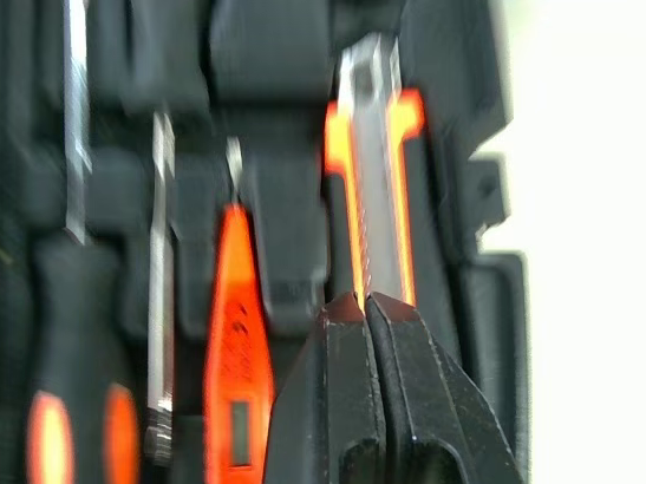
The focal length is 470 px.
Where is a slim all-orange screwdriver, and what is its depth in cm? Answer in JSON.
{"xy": [235, 378], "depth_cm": 11.9}
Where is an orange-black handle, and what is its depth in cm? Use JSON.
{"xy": [71, 460], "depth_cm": 10.8}
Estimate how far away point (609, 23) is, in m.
0.162
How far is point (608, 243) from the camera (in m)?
0.155
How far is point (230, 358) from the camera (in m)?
0.120
